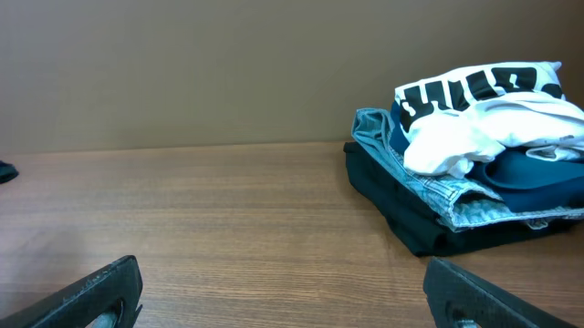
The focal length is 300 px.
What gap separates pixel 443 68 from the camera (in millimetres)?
526

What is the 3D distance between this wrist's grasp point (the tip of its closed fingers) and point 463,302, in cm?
4.9

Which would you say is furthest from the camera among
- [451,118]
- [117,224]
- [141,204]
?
[141,204]

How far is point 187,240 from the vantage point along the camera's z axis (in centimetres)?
38.2

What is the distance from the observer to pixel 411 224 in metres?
0.325

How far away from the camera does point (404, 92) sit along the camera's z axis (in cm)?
44.0

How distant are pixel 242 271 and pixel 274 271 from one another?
0.036 m

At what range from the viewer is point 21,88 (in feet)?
2.029

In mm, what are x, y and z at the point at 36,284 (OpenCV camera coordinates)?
(-288, 138, 334)

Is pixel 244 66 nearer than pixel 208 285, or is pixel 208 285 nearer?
pixel 208 285

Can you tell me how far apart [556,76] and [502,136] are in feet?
0.495

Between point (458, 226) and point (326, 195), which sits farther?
point (326, 195)

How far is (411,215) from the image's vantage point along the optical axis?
0.337m

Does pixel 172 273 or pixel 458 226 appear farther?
pixel 172 273

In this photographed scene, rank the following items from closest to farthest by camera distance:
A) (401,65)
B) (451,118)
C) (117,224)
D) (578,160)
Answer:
(578,160) < (451,118) < (117,224) < (401,65)

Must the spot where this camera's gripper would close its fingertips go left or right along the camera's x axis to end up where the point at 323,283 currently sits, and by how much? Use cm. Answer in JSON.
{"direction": "right", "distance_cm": 3.5}

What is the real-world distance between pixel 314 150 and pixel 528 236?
0.353 m

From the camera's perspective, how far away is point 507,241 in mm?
331

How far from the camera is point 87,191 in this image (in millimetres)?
514

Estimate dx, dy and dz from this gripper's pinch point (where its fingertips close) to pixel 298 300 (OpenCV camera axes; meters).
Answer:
(0.010, 0.099, 0.194)

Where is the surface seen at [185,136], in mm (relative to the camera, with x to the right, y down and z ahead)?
(-225, -59, 644)

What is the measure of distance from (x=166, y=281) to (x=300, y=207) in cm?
19.4

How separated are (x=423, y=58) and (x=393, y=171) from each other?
0.238 meters

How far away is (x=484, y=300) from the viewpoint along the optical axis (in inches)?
2.72

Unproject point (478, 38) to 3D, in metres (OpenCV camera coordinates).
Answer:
(0.320, -0.210, 0.495)

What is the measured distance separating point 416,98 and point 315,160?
0.204 m

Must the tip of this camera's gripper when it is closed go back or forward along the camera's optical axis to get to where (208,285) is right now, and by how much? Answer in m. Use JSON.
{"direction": "forward", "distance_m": 0.219}
